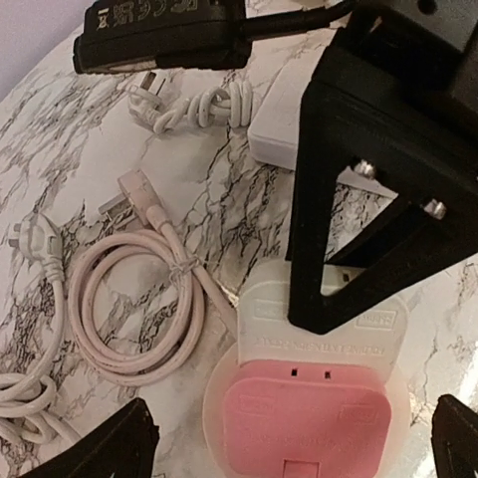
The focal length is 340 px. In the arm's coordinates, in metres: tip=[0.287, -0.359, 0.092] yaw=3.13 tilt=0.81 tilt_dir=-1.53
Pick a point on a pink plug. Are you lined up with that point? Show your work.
Pink plug: pixel (299, 420)
Where the gripper would land, going straight down: (296, 412)
Error right in the image: about 0.001 m
Error up in the image: about -0.004 m
Image right, in the arm's axes = (cos(yaw), sin(yaw)) = (cos(3.13), sin(3.13)) = (-1.000, 0.012)
Image up, in the arm's axes = (-sin(yaw), cos(yaw)) = (-0.012, -1.000)
Move = error right * image right + error up * image up = 0.001 * (-1.000, 0.012) + (-0.004) * (-0.012, -1.000) = (-0.001, 0.004) m
New position = tip + move = (0.287, -0.359) + (-0.001, 0.004) = (0.286, -0.355) m
Distance to move = sqrt((-0.001)^2 + 0.004^2) = 0.004 m
Lined up (within 0.02 m)? 0.004 < 0.02, so yes
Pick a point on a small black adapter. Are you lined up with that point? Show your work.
Small black adapter: pixel (130, 35)
Where the gripper would land, going straight down: (296, 412)
Error right in the image: about -0.038 m
Error up in the image: about 0.094 m
Image right, in the arm's axes = (cos(yaw), sin(yaw)) = (cos(3.13), sin(3.13)) = (-1.000, 0.012)
Image up, in the arm's axes = (-sin(yaw), cos(yaw)) = (-0.012, -1.000)
Move = error right * image right + error up * image up = -0.038 * (-1.000, 0.012) + 0.094 * (-0.012, -1.000) = (0.037, -0.094) m
New position = tip + move = (0.287, -0.359) + (0.037, -0.094) = (0.324, -0.453) m
Distance to move = sqrt(0.037^2 + (-0.094)^2) = 0.101 m
Lined up (within 0.02 m)? 0.101 >= 0.02, so no
